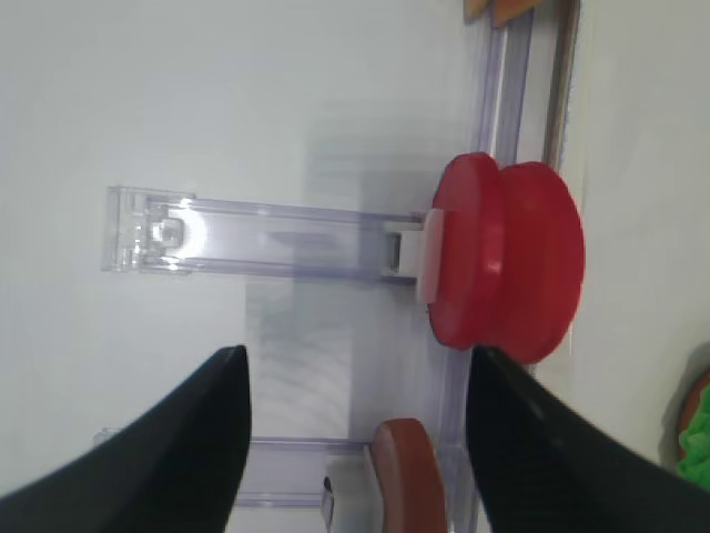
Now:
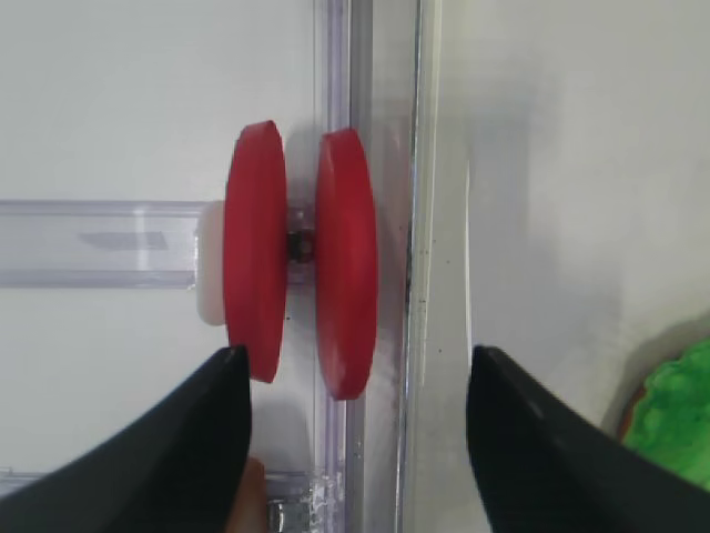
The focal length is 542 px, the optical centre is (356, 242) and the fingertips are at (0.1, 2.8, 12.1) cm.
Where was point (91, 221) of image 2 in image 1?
[275, 221]
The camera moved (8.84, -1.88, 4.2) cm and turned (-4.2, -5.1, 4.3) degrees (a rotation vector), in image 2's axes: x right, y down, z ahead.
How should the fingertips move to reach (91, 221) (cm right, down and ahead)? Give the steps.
In image 1: (275, 221)
Lens distortion: small
Corrected for the turn = (275, 221) rotated by (4.2, 5.1, -4.3) degrees = (321, 186)
Shift in x = 321 - 91 = 230 px
Pixels from centre = 321 - 356 = -35 px
Depth = (focal length * move right - pixels from centre * move ahead) / shift = (542 * 8.84 - (-35) * 4.2) / 230 = (4791.28 - (-147)) / 230 = 4938.28 / 230 = 21.5 cm
Right of the camera = (x - centre x) * depth / focal length = (91 - 356) * 21.5 / 542 = -10.5 cm
Down from the camera = (y - centre y) * depth / focal length = (221 - 242) * 21.5 / 542 = -0.8 cm
Offset = (right, down, depth) - fingertips = (-10.5, -0.8, 21.5) - (0.1, 2.8, 12.1) = (-10.6, -3.6, 9.4) cm
If I closed now, would that point be between the fingertips? no
